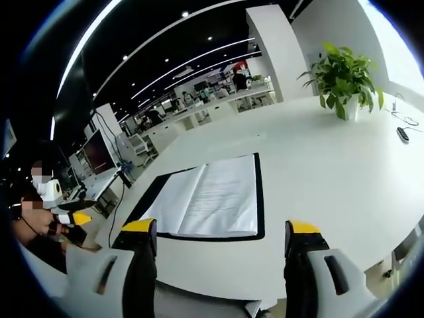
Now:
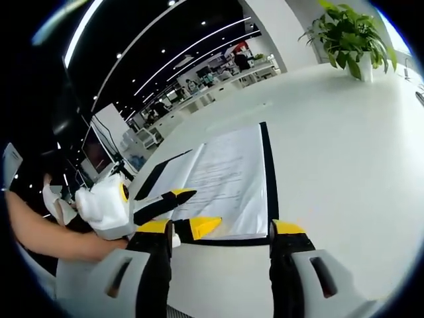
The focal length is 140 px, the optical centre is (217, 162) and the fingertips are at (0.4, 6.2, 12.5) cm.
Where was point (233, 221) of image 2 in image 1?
[232, 223]
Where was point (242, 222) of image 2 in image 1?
[239, 224]
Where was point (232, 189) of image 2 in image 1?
[231, 203]
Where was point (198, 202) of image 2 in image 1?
[204, 210]
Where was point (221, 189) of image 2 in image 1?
[223, 202]
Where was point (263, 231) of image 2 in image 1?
[254, 230]
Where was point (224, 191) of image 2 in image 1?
[225, 204]
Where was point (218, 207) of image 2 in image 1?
[221, 215]
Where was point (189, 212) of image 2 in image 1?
[197, 217]
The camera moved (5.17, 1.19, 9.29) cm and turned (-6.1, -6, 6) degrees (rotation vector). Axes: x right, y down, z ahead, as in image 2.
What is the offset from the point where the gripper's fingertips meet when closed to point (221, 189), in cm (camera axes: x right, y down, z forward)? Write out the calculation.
Match in image 1: (223, 202)
Lens distortion: small
With the camera's turn undone = (223, 202) rotated by (6.1, 6, -6) degrees = (241, 185)
Parallax in x = 241 - 221 = 20 px
Pixels from centre = 241 - 217 = 24 px
Depth = (focal length · move right - pixels from centre · move ahead) / parallax = (140 · 5.17 - 24 · 9.29) / 20 = (723.8 - 222.96) / 20 = 500.84 / 20 = 25.0 cm
Right of the camera = (x - centre x) · depth / focal length = (221 - 217) · 25.0 / 140 = 0.7 cm
Down from the camera = (y - centre y) · depth / focal length = (189 - 162) · 25.0 / 140 = 4.8 cm
From the fingertips = (right, down, depth) - fingertips = (0.7, 4.8, 25.0) - (0.4, 6.2, 12.5) = (0.3, -1.4, 12.5) cm
If I closed now, would that point be between the fingertips? no
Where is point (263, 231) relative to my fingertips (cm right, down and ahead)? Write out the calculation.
Match in image 1: (254, 230)
Lens distortion: too large to triangulate
Depth by eye ≈ 14.7 cm
Right of the camera ≈ 5.5 cm
Down from the camera ≈ 8.4 cm
From the fingertips = (right, down, depth) - fingertips = (5.5, 8.4, 14.7) - (0.4, 6.2, 12.5) = (5.1, 2.2, 2.2) cm
If I closed now, would that point be between the fingertips? no
